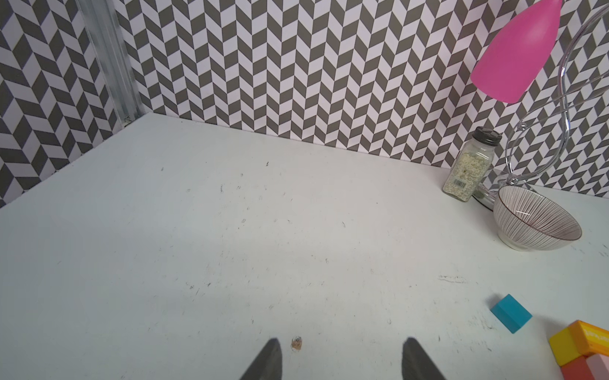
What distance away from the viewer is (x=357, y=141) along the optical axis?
0.538 m

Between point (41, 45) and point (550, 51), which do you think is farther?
point (41, 45)

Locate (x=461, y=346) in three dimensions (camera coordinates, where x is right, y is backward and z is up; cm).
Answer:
(16.0, -22.2, -14.9)

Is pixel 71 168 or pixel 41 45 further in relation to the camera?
pixel 41 45

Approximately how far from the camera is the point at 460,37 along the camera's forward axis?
1.376ft

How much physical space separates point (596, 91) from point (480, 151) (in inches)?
12.77

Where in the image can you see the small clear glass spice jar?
[468,176]

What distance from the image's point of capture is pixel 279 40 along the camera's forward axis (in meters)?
0.460

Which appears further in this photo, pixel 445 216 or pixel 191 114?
pixel 191 114

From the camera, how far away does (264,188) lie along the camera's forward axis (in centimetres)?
38.8

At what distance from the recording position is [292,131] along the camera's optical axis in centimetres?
54.2

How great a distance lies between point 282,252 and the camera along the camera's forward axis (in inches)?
11.66

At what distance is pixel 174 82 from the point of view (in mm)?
526

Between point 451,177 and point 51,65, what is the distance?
634 mm

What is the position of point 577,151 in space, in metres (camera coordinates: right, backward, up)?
(0.629, -0.494, 0.089)

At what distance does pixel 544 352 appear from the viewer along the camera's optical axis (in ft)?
0.719

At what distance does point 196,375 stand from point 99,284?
12.8 cm

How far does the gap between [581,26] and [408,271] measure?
518 mm
